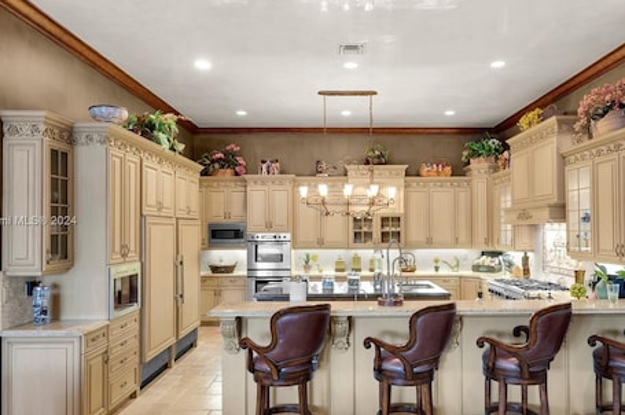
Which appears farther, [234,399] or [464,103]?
[464,103]

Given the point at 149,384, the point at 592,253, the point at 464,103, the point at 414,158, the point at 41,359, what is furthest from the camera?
the point at 414,158

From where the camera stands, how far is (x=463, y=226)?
7626 mm

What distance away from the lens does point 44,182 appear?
3627mm

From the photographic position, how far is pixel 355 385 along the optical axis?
11.8 ft

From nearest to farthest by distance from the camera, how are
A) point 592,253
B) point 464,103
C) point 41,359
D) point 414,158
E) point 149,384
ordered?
point 41,359
point 592,253
point 149,384
point 464,103
point 414,158

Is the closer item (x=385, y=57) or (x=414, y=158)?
(x=385, y=57)

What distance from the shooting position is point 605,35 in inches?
160

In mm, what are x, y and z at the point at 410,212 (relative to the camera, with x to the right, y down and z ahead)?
(1596, 81, 7712)

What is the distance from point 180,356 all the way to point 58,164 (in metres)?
3.15

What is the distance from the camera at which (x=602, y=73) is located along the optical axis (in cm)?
473

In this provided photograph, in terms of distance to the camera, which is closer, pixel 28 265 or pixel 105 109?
pixel 28 265

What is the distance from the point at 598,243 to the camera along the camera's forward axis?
13.6 feet

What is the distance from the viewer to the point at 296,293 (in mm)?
3921

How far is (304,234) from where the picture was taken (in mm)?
7769

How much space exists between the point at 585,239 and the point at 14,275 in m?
4.83

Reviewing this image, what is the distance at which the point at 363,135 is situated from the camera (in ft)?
26.5

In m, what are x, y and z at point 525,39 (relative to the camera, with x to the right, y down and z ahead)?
(1.87, -1.48, 4.15)

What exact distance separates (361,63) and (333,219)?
3.36 meters

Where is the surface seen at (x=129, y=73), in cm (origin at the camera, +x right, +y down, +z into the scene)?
(-193, -142, 526)

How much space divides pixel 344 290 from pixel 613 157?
9.46 ft

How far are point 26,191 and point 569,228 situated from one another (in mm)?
4815

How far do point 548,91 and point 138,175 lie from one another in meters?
4.75
